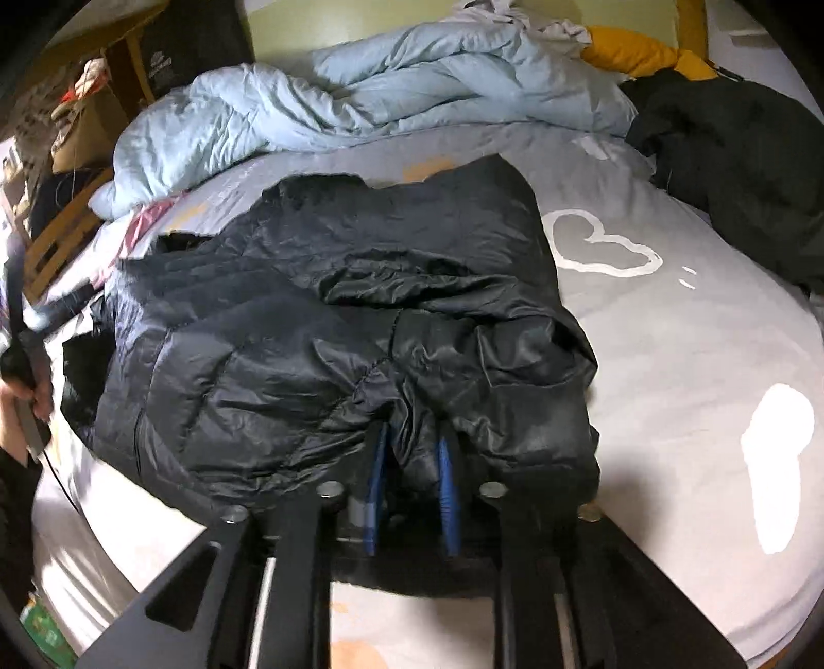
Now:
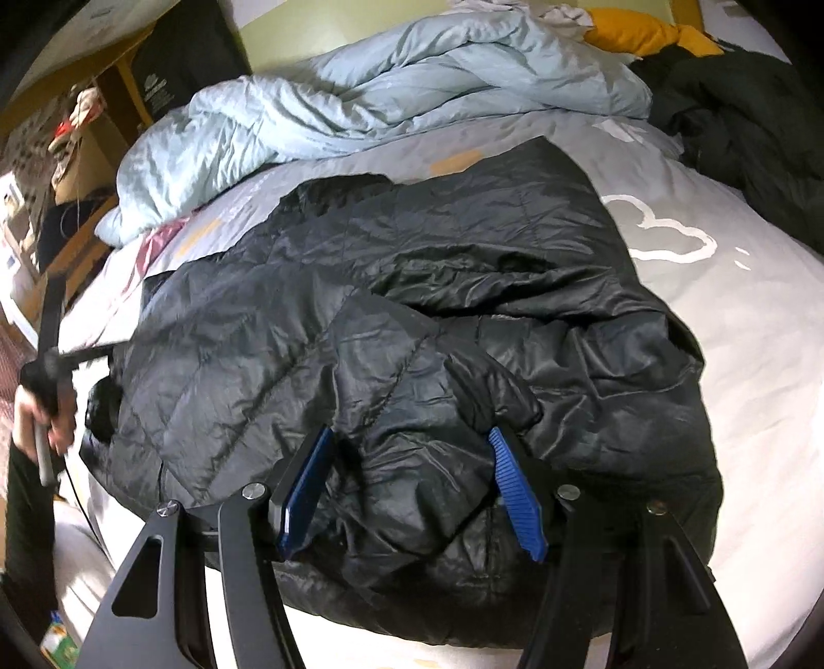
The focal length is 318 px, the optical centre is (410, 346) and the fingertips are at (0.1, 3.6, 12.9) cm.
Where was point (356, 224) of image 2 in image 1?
[323, 223]
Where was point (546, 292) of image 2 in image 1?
[457, 294]
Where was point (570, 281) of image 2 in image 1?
[478, 287]
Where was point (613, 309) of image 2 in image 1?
[509, 312]
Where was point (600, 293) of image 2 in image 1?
[500, 298]
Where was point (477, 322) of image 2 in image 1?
[397, 314]
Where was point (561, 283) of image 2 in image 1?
[470, 288]
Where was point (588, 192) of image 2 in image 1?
[524, 208]
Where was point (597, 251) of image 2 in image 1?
[515, 262]
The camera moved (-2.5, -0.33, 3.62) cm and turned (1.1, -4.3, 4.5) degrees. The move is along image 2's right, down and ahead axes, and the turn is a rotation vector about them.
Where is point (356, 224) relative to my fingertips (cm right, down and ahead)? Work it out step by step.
Same point in image 1: (323, 223)
Lens distortion: too large to triangulate
Depth by eye ≈ 23.6 cm
Right of the camera ≈ -4.3 cm
Down from the camera ≈ -9.6 cm
Offset = (right, down, depth) − fingertips = (-4.3, -9.6, 23.6) − (0.1, 3.6, 12.9) = (-4.4, -13.2, 10.7) cm
If I closed now, would that point be between the fingertips? no
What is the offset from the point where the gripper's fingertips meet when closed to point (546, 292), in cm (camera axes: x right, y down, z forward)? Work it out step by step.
Same point in image 1: (457, 294)
Lens distortion: too large to triangulate
Depth by eye ≈ 13.0 cm
Right of the camera ≈ 6.0 cm
Down from the camera ≈ -2.4 cm
Offset = (right, down, depth) − fingertips = (6.0, -2.4, 13.0) − (0.1, 3.6, 12.9) = (5.9, -6.0, 0.1) cm
If I closed now, would that point be between the fingertips? no
